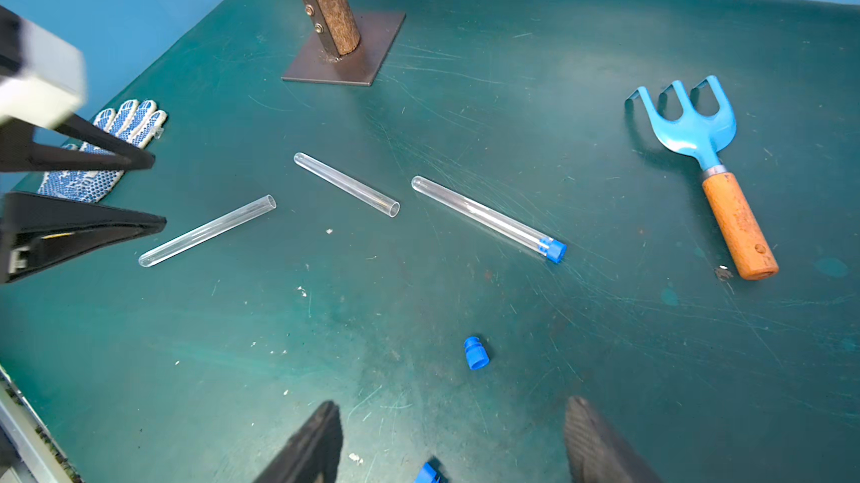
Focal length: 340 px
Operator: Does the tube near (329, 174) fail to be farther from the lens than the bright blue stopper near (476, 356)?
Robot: no
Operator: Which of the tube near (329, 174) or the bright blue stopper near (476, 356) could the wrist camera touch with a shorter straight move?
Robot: the bright blue stopper
